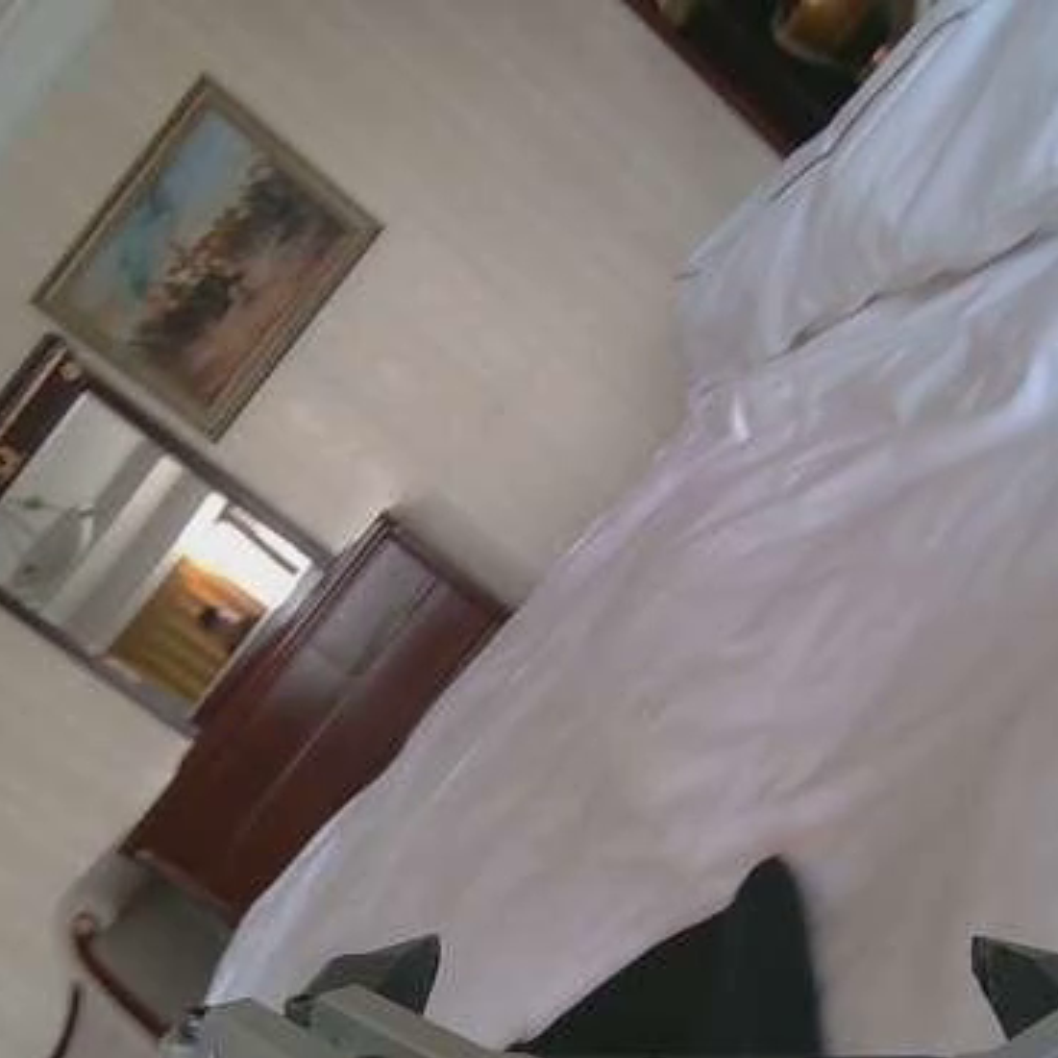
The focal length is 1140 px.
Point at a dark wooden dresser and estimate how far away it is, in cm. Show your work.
Location: (304, 722)
Endpoints: (167, 879), (445, 562)
Size in the image = √((445 − 167)² + (879 − 562)²) = 422 px
True size ≈ 112.3 cm
Distance from the camera = focal length × true size / size in the image = 1140 × 112.3 / 422 = 303.4 cm
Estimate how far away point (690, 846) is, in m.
0.537
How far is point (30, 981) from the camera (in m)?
3.431
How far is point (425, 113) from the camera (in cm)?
316.9
